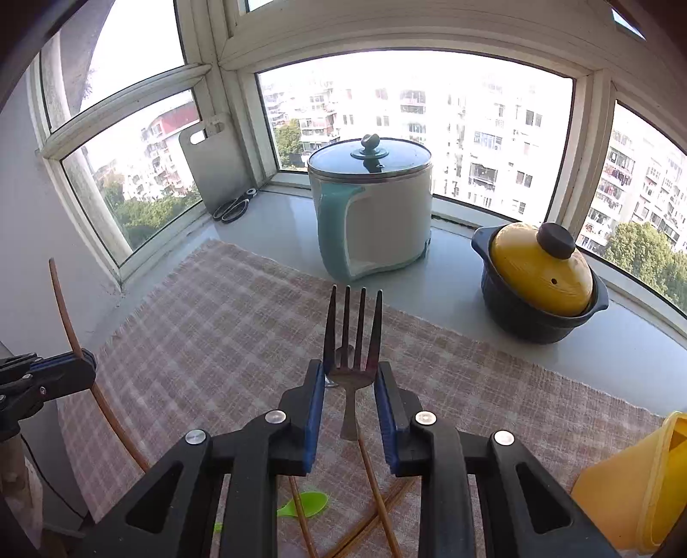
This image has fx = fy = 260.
Input: How far is the surface at x=254, y=349 from me, looking through this camera, in millimeters? Number only.
Output: 308
Input: the depth at the surface at x=299, y=282, in millimeters? Number only.
Output: 375
Input: Less than 200 mm from the camera: is that where the surface at x=388, y=300 is? Answer yes or no.
Output: no
Input: From the camera, how far is the surface at x=306, y=83, in millimeters? Number only.
Output: 404
Input: For my depth test, please say which of the surface at x=311, y=356 and the surface at x=152, y=213 is the farther object.
Output: surface at x=152, y=213
Input: Taking depth into account, what's the distance between the surface at x=254, y=349 and the surface at x=306, y=83, in millimeters? Number only.
Output: 513
Input: Please tell me the depth of the surface at x=310, y=486 as seen from the camera. Measure in millimeters. Number only.
Output: 200
